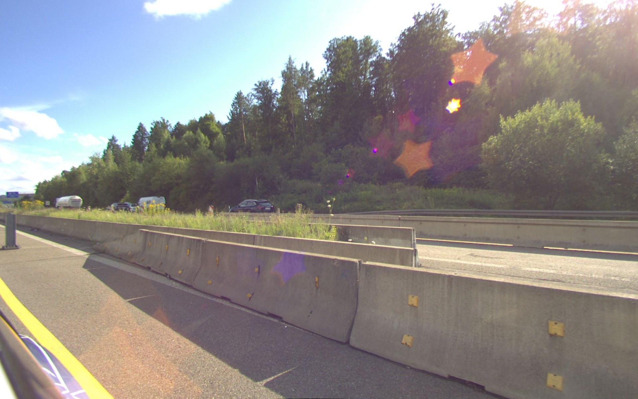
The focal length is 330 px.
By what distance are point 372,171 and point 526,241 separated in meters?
33.6

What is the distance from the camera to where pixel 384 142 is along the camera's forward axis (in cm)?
5276

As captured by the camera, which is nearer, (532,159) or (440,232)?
(440,232)

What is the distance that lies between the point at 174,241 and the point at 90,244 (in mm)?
8366

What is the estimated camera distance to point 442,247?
368 inches

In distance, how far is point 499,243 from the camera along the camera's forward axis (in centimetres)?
1017

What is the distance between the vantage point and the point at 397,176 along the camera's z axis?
50.4 m

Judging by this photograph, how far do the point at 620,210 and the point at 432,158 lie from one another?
19559 mm

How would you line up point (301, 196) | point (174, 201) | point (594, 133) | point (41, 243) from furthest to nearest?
point (174, 201)
point (301, 196)
point (594, 133)
point (41, 243)

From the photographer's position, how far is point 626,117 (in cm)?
3013

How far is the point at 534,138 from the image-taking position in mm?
20187

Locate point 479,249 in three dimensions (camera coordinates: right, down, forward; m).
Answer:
(4.55, 1.36, 9.11)

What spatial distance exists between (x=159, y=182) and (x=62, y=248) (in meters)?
48.3

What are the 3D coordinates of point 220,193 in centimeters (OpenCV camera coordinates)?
(-1343, -76, 4755)

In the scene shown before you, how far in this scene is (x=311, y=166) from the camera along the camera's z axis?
55.0 meters

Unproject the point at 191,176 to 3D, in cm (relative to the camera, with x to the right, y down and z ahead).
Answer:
(-1873, -322, 5081)

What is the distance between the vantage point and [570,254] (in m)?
7.94

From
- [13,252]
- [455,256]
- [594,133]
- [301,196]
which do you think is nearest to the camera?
[455,256]

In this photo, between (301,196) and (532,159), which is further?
(301,196)

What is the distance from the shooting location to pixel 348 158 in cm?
4472

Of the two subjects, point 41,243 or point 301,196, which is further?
point 301,196

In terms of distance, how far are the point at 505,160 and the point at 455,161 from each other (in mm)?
16590

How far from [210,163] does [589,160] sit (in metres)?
45.5
